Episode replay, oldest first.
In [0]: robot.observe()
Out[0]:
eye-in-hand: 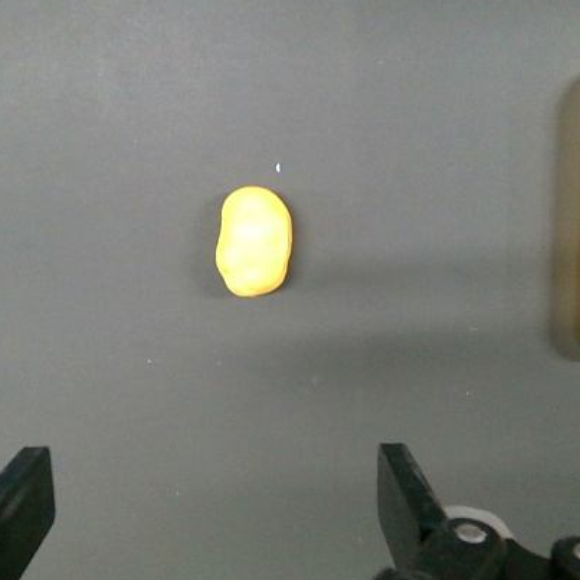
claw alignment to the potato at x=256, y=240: right by 1.4 cm, up by 6.1 cm
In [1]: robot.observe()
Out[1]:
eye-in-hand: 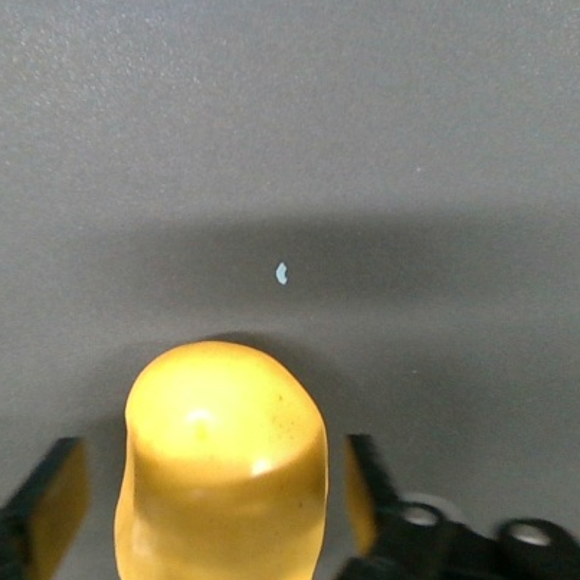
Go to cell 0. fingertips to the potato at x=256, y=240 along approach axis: 29.7 cm
